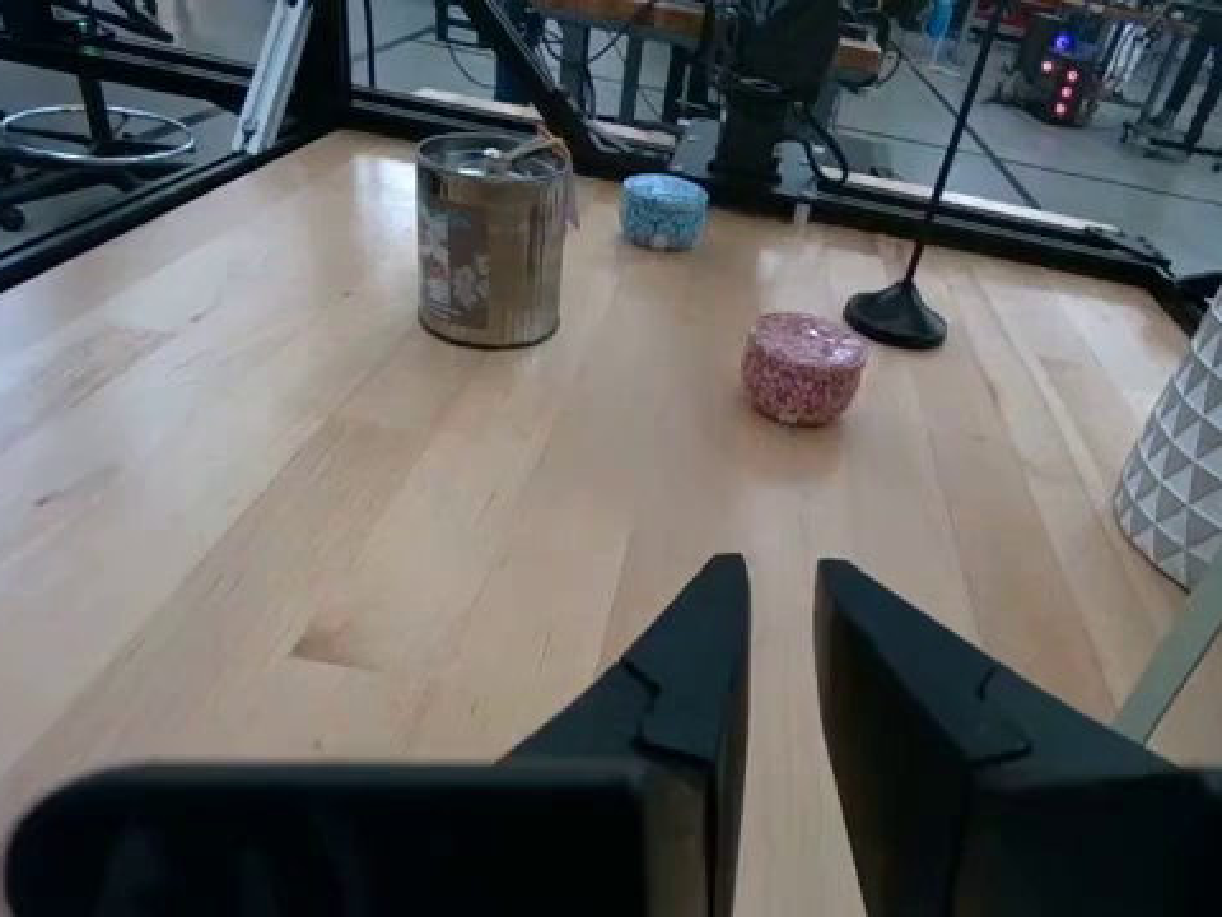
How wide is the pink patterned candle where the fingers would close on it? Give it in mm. About 59 millimetres across.
